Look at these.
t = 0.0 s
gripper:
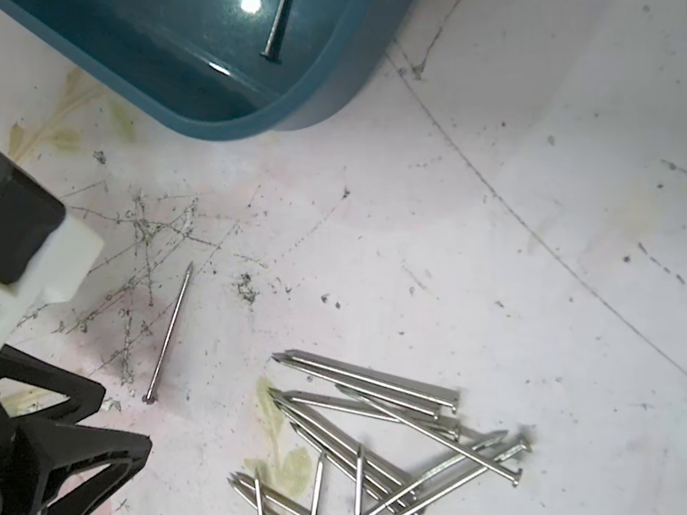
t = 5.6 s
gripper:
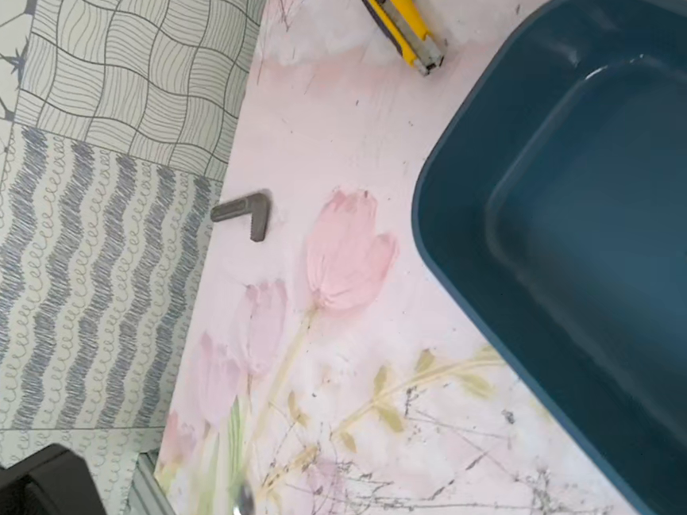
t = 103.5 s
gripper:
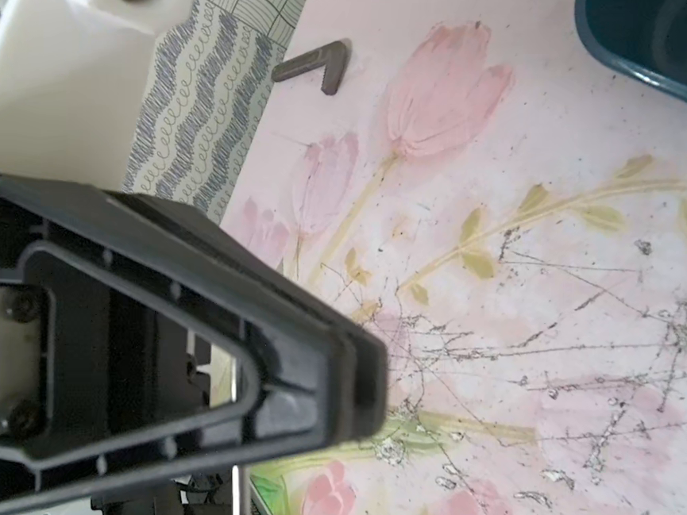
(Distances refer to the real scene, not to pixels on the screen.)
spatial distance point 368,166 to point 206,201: 0.279 m
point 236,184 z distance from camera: 0.646 m
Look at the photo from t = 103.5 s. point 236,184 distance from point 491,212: 0.343 m
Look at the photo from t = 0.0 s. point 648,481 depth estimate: 0.202 m
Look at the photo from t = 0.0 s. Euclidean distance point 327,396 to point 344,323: 0.032 m
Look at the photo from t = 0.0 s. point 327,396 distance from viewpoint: 0.237 m
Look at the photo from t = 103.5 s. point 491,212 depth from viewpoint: 0.400 m
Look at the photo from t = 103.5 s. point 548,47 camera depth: 0.399 m
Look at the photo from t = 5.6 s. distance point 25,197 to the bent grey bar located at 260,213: 0.276 m
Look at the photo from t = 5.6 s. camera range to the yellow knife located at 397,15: 0.467 m
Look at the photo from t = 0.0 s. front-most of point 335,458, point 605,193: point 605,193
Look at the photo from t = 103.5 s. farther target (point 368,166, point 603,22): point 368,166
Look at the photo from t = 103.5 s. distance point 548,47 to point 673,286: 0.171 m
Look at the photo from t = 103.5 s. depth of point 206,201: 0.687 m
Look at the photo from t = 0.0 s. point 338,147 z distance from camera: 0.229 m
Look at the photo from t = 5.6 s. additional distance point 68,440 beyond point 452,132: 0.318 m
